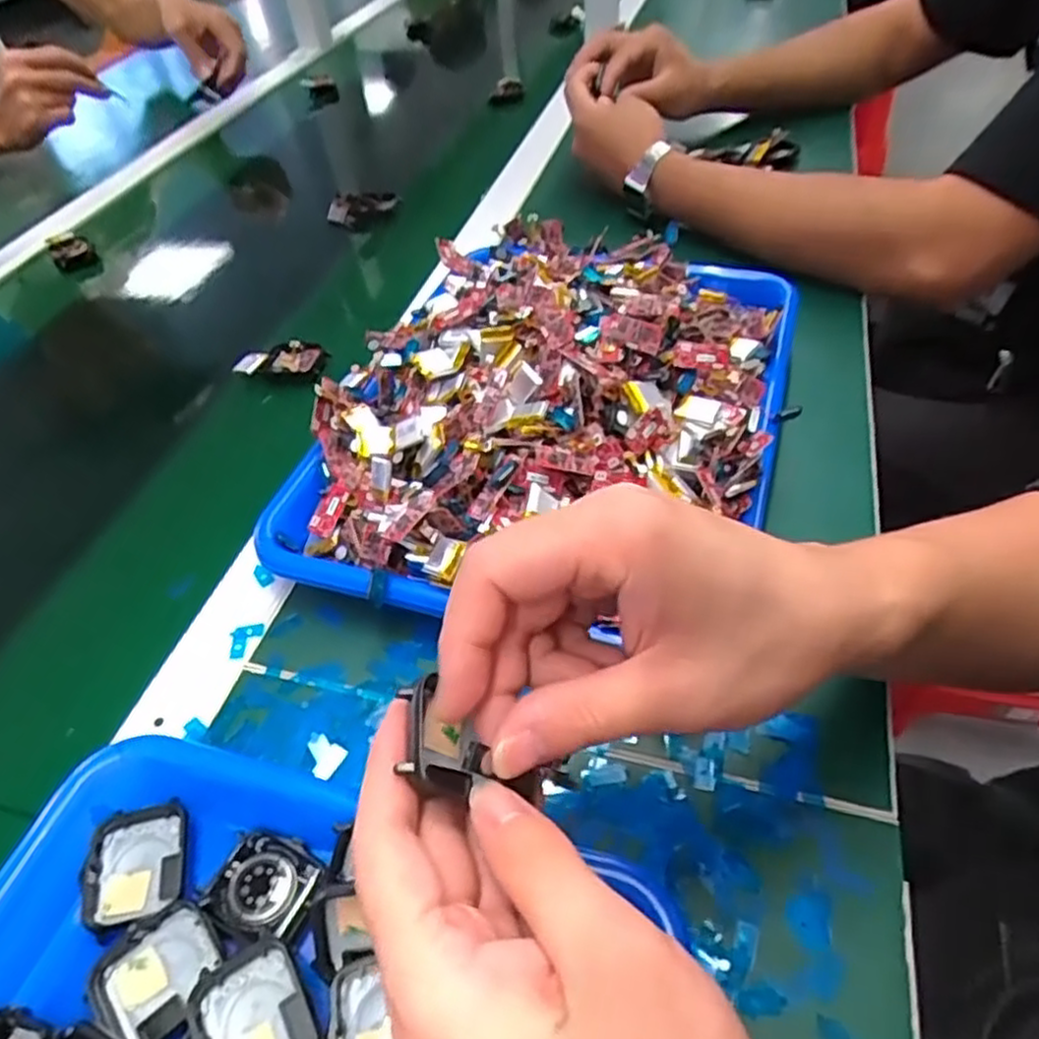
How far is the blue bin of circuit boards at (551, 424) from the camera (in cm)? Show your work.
Endpoints: (264, 509), (766, 509)
True size ≈ 30.1 cm
Size in pixels = 766 - 264 = 502 px
Focal length ≈ 730 px
Depth = focal length × true size / size in pixels = 730 × 30.1 / 502 = 43.8 cm
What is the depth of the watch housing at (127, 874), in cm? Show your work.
Endpoints: (179, 803), (87, 927)
True size ≈ 6.1 cm
Size in pixels = √((179 - 87)² + (927 - 803)²) = 154 px
Depth = focal length × true size / size in pixels = 730 × 6.1 / 154 = 28.9 cm
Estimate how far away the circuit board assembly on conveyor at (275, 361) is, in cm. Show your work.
Endpoints: (240, 359), (327, 361)
True size ≈ 6.5 cm
Size in pixels = √((327 - 240)² + (361 - 359)²) = 87 px
Depth = focal length × true size / size in pixels = 730 × 6.5 / 87 = 54.5 cm
